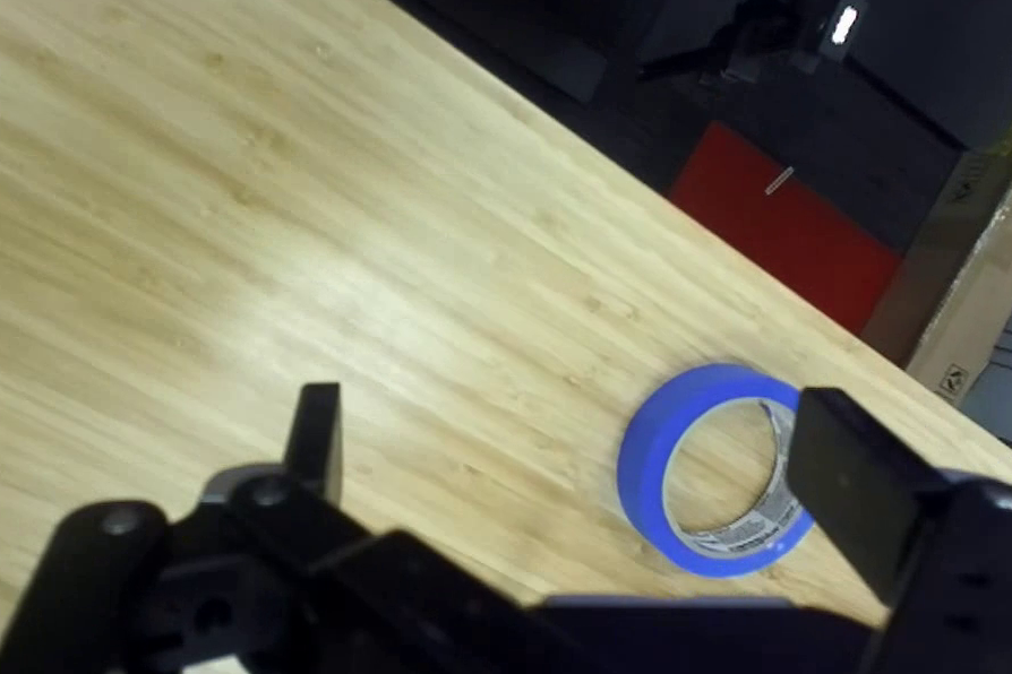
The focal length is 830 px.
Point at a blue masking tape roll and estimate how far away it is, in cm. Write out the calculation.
Position in the image: (727, 551)
Edge pixels: (700, 366), (722, 577)
Apparent span = sqrt((722 - 700)^2 + (577 - 366)^2) = 212 px
Real span: about 10.5 cm
Depth = focal length * real span / apparent span = 830 * 10.5 / 212 = 41.1 cm
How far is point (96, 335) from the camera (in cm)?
34.7
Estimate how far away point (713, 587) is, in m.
0.441
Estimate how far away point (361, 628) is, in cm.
9.0
